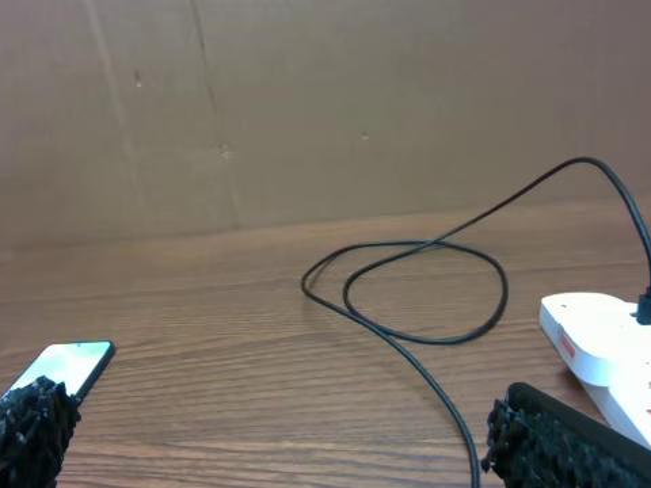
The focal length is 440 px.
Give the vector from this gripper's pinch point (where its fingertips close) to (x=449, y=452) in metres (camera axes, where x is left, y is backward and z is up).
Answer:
(-0.087, -0.193, -0.099)

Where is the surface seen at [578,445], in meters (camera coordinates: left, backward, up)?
(-0.041, -0.075, -0.033)

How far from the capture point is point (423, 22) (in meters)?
0.526

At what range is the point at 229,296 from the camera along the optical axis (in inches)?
19.08

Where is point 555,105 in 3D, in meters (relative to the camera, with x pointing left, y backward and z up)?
(-0.280, -0.561, 0.171)

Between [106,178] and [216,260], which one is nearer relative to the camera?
[216,260]

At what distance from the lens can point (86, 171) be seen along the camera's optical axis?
62.3 cm

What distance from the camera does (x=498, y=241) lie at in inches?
20.75

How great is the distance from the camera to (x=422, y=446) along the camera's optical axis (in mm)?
293

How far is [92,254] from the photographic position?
627 mm

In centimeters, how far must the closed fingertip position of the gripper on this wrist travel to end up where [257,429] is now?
24.8

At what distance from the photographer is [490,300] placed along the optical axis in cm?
42.9

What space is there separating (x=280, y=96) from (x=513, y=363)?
0.412 m

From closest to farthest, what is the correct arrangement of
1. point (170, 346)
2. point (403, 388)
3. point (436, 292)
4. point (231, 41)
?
point (403, 388) < point (170, 346) < point (436, 292) < point (231, 41)

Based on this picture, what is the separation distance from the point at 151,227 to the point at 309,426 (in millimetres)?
456

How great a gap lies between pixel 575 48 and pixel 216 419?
1.833ft

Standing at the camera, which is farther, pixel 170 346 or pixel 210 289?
pixel 210 289

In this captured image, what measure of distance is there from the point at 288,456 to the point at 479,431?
128 millimetres

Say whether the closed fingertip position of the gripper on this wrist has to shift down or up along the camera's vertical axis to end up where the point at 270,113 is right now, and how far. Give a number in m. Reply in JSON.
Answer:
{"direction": "up", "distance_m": 0.208}

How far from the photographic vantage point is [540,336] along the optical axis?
37.6 centimetres

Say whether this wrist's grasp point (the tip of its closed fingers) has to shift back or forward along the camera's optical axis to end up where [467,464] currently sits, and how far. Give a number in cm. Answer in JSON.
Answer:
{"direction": "forward", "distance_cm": 18.4}

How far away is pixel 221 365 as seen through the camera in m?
0.381

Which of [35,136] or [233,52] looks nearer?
[233,52]

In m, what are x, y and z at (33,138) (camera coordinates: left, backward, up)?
(0.428, -0.605, 0.154)

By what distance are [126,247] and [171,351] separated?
297 mm

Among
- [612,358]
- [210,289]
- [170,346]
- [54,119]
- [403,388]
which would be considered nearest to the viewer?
[612,358]

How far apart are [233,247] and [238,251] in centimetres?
1.7
